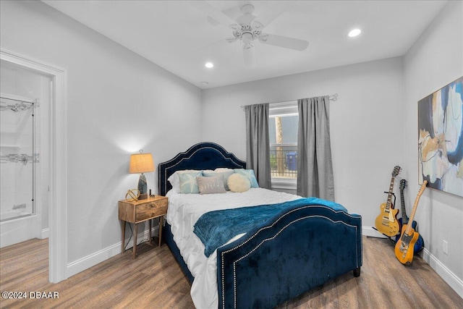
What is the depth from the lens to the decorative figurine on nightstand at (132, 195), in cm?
291.4
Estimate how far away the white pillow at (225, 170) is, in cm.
378.2
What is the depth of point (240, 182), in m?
3.375
